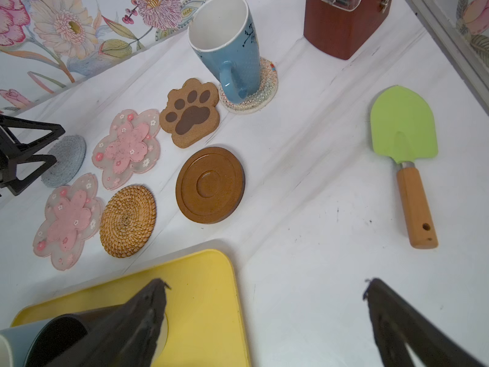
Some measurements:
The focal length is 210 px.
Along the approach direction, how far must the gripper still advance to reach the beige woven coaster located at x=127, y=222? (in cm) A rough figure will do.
20 cm

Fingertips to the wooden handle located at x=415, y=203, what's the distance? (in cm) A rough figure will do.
20 cm

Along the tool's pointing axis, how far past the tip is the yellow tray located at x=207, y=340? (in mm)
77 mm

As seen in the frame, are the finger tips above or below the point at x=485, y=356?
Above

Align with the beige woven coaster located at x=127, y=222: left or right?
Left

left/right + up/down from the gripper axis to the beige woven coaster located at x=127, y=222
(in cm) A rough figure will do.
21 cm to the left and 13 cm down

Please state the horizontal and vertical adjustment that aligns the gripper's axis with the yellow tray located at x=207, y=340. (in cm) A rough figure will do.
7 cm to the left and 20 cm down

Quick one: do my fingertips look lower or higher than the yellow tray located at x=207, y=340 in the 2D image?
Higher

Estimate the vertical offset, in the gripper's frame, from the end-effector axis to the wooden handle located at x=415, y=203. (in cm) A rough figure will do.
3 cm down

